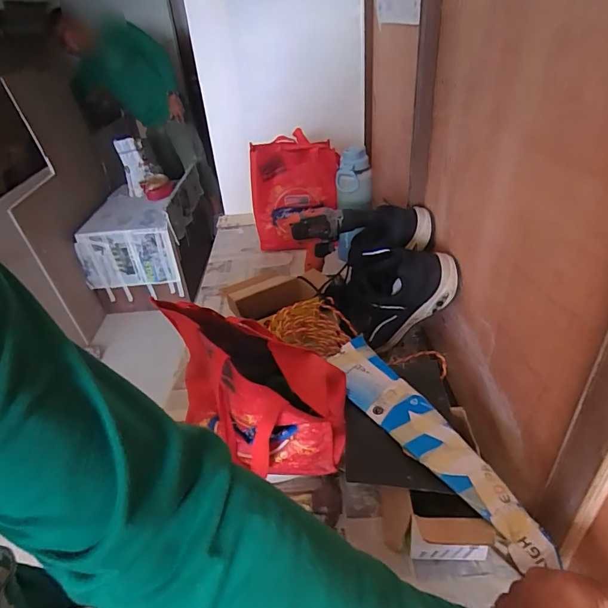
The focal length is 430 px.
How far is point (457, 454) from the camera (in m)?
0.540
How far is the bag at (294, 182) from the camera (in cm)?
116.5
